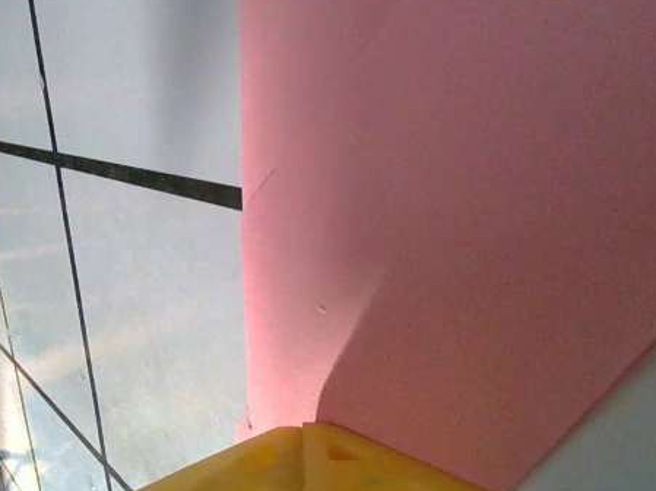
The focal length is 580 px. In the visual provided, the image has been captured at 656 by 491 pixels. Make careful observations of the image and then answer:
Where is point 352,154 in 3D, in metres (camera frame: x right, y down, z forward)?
(0.003, -0.012, 0.075)

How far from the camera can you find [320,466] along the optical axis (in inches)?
2.95

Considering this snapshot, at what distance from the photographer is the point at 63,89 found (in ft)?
0.463

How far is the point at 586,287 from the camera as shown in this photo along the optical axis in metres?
0.057

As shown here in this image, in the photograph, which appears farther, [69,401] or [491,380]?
[69,401]

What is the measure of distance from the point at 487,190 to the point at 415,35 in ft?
0.062

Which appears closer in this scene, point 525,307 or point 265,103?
point 525,307

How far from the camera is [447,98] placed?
0.063 metres

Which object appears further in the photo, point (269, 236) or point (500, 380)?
point (269, 236)

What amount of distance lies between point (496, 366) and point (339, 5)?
47 mm

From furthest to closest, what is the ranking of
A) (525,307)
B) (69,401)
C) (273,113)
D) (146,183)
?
(69,401), (146,183), (273,113), (525,307)

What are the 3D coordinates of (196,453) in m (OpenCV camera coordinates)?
(-0.030, 0.048, 0.131)

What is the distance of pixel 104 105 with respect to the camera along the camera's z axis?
0.126m

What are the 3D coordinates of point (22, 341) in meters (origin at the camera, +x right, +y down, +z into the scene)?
(-0.128, 0.040, 0.233)

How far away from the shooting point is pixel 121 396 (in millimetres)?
160

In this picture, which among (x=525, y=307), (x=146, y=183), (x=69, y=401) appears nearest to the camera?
(x=525, y=307)

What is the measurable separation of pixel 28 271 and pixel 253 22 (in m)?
0.159

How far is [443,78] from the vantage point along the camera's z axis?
0.063m

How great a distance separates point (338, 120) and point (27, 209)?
151 millimetres

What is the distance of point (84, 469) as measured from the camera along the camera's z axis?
0.208 metres

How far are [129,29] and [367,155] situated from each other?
0.212ft

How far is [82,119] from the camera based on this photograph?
136 mm
